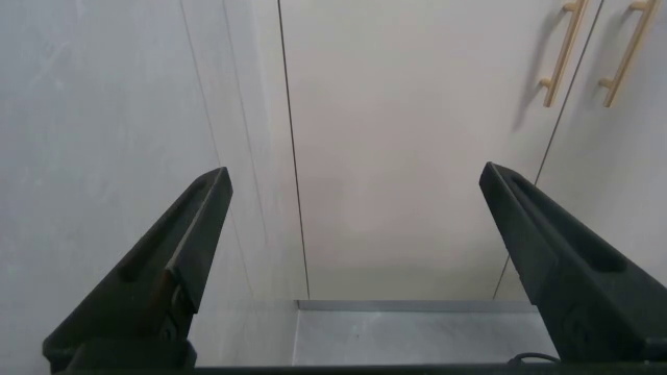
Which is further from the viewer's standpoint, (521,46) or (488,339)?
(488,339)

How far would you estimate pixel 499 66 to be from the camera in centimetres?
56.3

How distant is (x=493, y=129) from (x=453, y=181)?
12.6cm

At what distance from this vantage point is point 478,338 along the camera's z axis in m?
0.81

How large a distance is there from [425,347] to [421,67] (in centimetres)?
61.2

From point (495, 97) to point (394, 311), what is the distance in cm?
55.5

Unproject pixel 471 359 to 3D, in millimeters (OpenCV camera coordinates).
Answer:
(316, 381, 770)

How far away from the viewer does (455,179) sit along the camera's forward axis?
2.270 feet

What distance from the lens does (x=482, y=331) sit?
2.705 feet

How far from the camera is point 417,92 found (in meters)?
0.59

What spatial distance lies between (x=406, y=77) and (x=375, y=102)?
6.7cm

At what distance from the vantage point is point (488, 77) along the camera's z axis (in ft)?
1.89

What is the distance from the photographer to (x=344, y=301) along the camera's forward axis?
0.86 metres

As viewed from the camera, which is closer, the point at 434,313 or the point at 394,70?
the point at 394,70

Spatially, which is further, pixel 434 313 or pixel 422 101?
pixel 434 313

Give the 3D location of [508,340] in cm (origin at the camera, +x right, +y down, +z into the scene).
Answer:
(41.9, 35.3, 80.9)

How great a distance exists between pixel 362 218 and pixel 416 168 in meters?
0.16

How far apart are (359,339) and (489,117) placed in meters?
0.56

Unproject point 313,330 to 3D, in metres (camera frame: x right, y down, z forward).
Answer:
(-0.047, 0.327, 0.805)

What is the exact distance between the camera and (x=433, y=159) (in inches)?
26.18

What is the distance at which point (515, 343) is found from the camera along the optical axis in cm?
80.2
